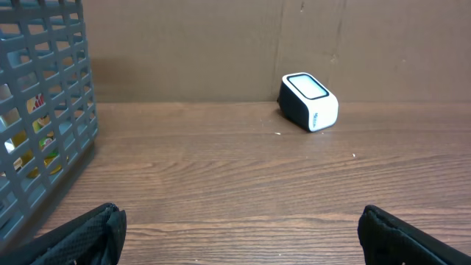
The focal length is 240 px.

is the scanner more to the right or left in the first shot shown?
Right.
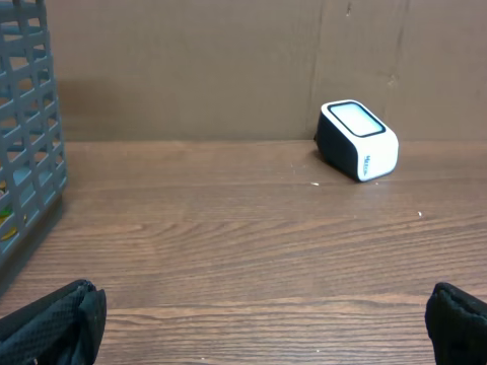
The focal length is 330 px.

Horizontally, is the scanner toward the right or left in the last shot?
Right.
